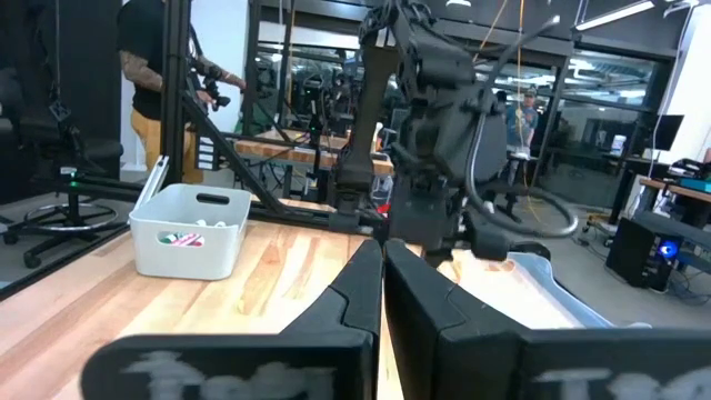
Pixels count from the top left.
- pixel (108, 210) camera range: 256.3 centimetres
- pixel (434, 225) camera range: 34.1 centimetres
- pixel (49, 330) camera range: 35.4 centimetres
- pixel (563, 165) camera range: 445.1 centimetres
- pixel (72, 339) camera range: 34.7 centimetres
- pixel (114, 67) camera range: 280.9 centimetres
